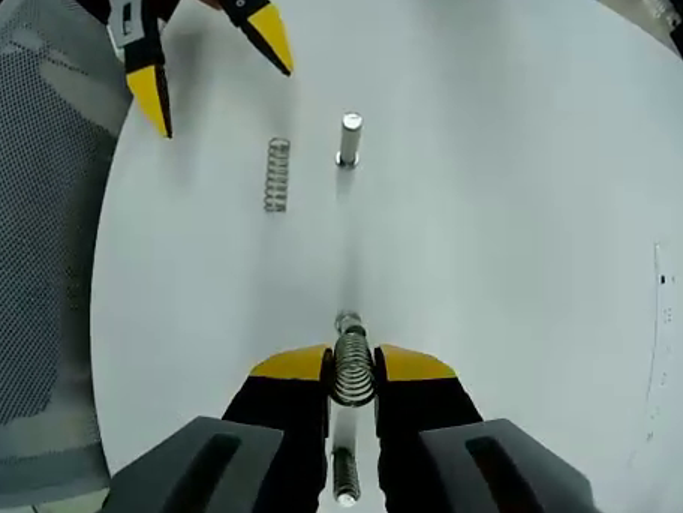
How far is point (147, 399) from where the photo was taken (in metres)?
0.19

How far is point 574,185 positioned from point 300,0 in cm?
32.6

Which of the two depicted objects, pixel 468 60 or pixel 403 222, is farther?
pixel 468 60

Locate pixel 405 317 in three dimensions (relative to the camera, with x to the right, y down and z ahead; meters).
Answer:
(0.043, 0.042, 0.210)

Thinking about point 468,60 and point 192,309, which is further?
point 468,60

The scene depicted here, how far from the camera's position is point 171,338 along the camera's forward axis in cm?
20.1

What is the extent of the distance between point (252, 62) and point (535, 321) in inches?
12.60

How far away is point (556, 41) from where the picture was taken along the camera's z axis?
25.5 centimetres

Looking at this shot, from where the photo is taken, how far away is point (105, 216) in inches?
8.32

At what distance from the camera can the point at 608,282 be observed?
0.720ft

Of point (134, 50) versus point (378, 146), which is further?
point (378, 146)

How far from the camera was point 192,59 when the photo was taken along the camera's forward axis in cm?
23.0

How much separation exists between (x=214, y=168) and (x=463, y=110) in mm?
208

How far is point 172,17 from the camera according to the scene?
23.8cm

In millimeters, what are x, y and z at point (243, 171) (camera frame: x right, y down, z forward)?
(-72, -61, 218)

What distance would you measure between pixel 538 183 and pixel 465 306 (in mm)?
125

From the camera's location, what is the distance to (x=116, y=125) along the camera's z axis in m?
0.24

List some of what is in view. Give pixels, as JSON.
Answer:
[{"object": "spring", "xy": [352, 375]}]
